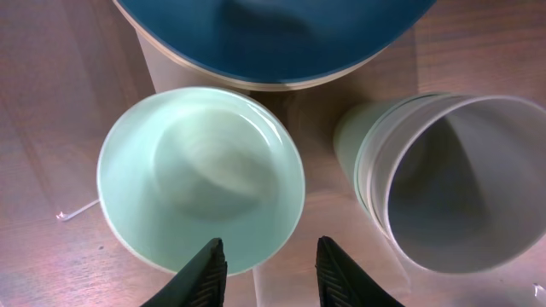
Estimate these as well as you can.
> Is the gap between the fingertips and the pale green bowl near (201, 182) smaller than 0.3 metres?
Yep
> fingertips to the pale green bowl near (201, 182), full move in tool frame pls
Left: 0.061 metres, down: 0.053 metres, forward: 0.131 metres
